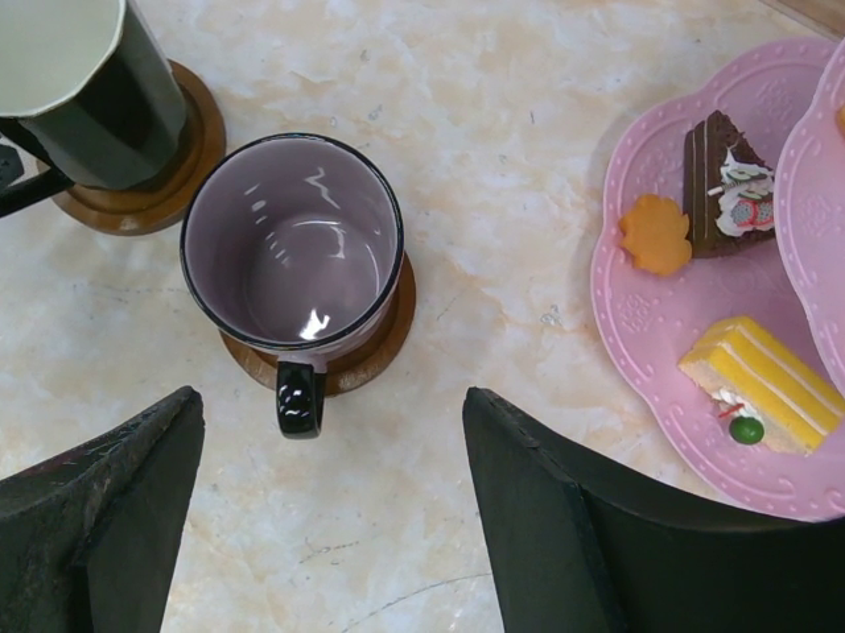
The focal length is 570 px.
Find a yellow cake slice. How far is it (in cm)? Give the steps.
Location: (762, 381)
Opposite edges: (748, 405), (792, 353)
Span in pixels = sqrt((792 - 748)**2 + (405 - 353)**2) = 68 px
Real span ~ 3.4 cm
Depth = focal length * real span / span in pixels = 570 * 3.4 / 68 = 28.5 cm
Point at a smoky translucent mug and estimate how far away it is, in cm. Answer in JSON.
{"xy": [295, 243], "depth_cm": 28.4}
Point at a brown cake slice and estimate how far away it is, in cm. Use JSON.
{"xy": [722, 178], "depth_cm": 28.0}
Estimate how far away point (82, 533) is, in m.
0.079
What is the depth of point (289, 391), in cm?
22.5
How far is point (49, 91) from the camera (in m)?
0.212
